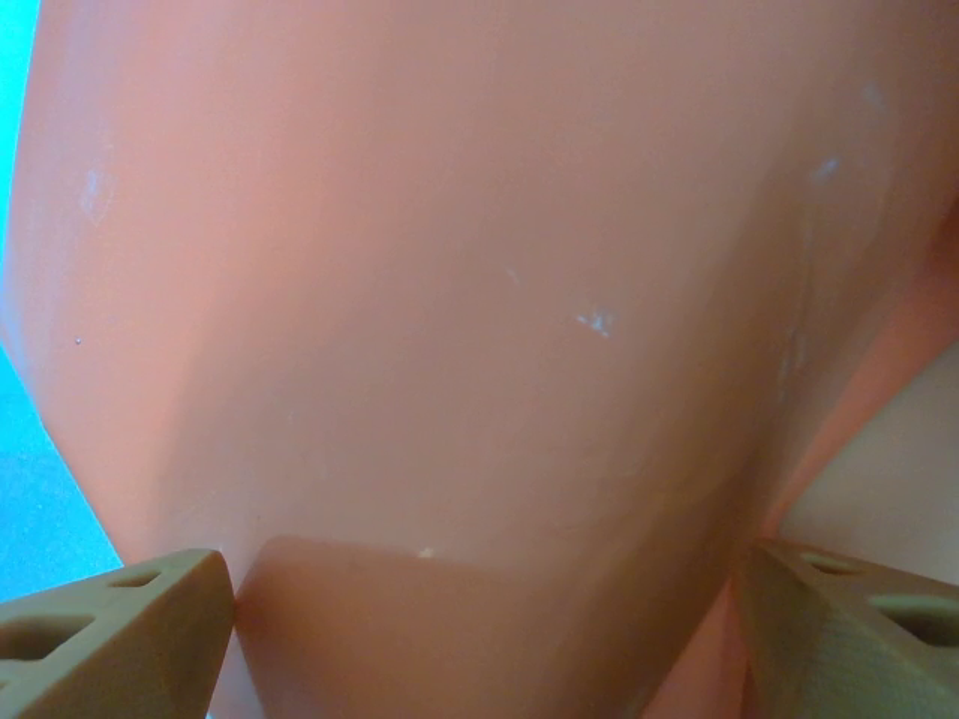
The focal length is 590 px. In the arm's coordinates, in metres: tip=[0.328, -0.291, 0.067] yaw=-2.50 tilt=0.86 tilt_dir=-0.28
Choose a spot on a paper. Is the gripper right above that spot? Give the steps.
Paper: pixel (480, 300)
Spot straight below the gripper: (478, 568)
Gap right in the image ≈ 0.006 m
Gap up in the image ≈ 0.042 m
Image right, in the arm's axes = (cos(yaw), sin(yaw)) = (cos(-2.50), sin(-2.50)) = (-0.801, -0.598)
Image up, in the arm's axes = (-sin(yaw), cos(yaw)) = (0.598, -0.801)
Move = gap right · image right + gap up · image up = 0.006 · (-0.801, -0.598) + 0.042 · (0.598, -0.801) = (0.020, -0.037) m
Target = tip + move = (0.328, -0.291) + (0.020, -0.037) = (0.348, -0.328) m
Distance to move = √(0.020² + (-0.037)²) = 0.042 m
Lined up (within 0.02 m)? 0.042 ≥ 0.02, so no
